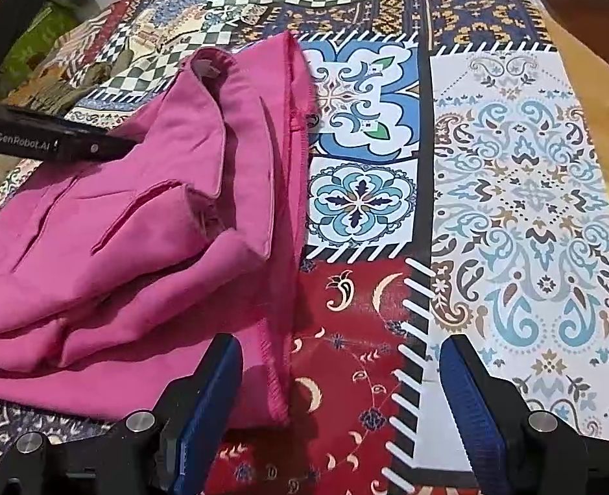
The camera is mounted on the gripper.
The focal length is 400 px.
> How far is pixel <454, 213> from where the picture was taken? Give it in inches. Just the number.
7.2
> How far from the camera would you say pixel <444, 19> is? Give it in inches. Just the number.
11.0
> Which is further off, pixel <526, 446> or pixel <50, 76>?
pixel <50, 76>
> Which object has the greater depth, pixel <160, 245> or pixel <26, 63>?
pixel <26, 63>
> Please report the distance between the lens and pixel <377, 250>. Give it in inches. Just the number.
7.3
